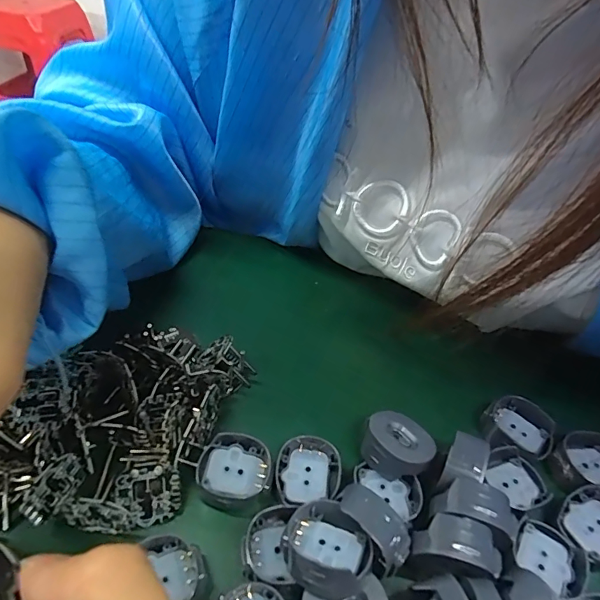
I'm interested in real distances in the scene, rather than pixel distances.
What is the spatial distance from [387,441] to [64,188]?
0.147m

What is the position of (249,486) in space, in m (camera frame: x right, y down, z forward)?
(-0.019, 0.071, 0.169)

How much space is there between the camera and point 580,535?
167mm

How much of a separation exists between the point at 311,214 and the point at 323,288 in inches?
1.83

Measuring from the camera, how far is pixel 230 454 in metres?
0.177

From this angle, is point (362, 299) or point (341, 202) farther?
point (362, 299)

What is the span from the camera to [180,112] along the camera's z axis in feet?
0.800

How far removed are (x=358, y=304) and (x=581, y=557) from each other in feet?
0.488

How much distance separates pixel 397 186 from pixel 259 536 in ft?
0.535

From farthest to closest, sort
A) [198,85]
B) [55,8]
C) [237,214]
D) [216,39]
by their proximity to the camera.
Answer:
[55,8] → [237,214] → [198,85] → [216,39]

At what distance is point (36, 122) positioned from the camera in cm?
13.1

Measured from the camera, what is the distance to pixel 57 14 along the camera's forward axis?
62.16 inches

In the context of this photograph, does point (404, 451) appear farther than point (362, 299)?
No

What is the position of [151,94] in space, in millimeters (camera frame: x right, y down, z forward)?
(-81, -112, 243)

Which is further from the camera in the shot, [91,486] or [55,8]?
[55,8]

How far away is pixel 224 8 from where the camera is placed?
0.200m

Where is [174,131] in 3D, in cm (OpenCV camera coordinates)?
(-7.1, -9.5, 25.3)

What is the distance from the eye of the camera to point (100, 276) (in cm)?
14.8

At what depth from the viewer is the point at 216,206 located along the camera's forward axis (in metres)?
0.295

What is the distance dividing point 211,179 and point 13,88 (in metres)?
1.979

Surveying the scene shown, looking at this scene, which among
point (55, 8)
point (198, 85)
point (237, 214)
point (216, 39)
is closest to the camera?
point (216, 39)

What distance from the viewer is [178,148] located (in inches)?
10.19

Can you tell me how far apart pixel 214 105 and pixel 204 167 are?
37mm
